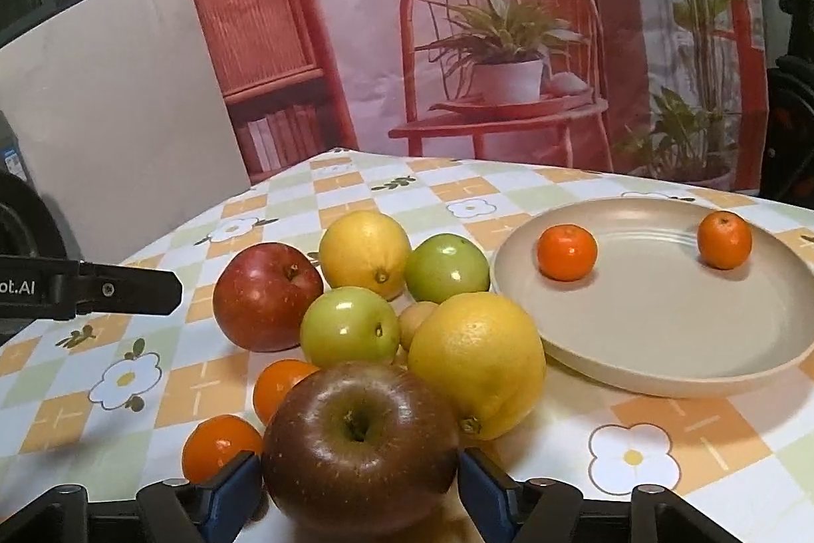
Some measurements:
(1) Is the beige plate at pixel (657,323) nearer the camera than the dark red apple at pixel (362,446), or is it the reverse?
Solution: the dark red apple
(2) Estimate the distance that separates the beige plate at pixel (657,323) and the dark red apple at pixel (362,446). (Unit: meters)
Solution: 0.190 m
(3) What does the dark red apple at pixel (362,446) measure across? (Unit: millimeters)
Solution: 54 mm
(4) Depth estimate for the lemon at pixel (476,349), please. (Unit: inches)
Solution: 7.0 in
